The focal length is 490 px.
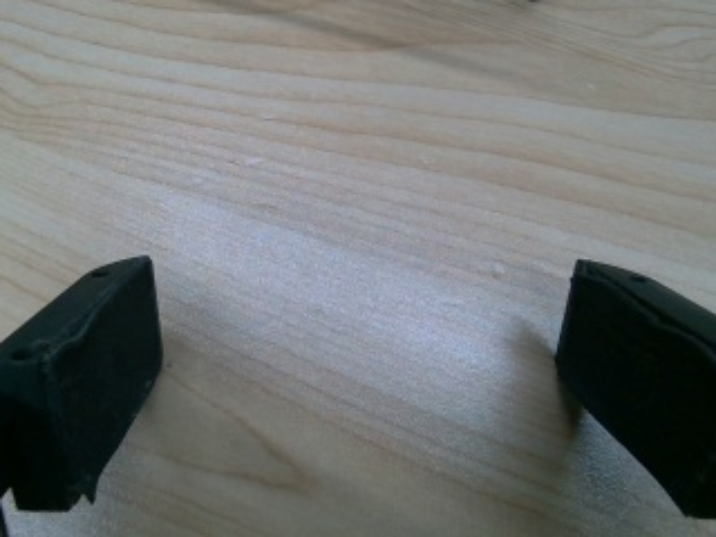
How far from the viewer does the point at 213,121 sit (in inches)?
4.97

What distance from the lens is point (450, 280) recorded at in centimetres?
11.0

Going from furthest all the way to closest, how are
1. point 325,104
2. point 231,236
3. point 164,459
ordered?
1. point 325,104
2. point 231,236
3. point 164,459

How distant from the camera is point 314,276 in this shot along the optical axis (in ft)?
0.36

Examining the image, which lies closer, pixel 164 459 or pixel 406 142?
pixel 164 459

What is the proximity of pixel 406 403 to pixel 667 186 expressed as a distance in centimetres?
8.7

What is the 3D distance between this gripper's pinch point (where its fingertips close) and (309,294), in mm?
12

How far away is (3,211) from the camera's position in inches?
4.32

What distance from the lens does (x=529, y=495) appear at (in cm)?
9.2

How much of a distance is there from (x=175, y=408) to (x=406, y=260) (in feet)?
0.19

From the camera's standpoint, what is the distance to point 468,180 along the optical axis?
12.3cm

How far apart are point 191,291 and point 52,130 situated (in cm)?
6.3

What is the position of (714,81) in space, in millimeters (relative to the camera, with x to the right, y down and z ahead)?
(100, -53, 145)

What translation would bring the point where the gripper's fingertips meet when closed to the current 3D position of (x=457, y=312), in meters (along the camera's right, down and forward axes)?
(0.022, 0.003, -0.005)

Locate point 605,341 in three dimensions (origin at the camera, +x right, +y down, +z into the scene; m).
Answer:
(0.039, 0.011, 0.080)

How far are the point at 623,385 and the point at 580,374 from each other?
12 mm

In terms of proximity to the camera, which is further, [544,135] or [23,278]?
[544,135]

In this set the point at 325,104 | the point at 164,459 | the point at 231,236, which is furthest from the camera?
the point at 325,104

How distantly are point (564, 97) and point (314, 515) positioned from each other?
12.3 centimetres

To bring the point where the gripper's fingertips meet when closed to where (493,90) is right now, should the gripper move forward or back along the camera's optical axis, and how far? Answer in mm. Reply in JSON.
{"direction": "forward", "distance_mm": 25}

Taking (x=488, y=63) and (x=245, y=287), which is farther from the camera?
(x=488, y=63)

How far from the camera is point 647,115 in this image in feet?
0.45

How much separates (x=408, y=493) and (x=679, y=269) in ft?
0.26

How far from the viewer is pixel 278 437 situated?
9.3 cm

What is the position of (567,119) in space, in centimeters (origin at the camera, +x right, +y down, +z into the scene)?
(5.6, -4.0, 13.5)

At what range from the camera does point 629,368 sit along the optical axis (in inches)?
2.93

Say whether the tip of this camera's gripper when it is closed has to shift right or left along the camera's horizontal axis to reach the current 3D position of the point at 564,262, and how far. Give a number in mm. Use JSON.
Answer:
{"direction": "right", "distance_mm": 48}
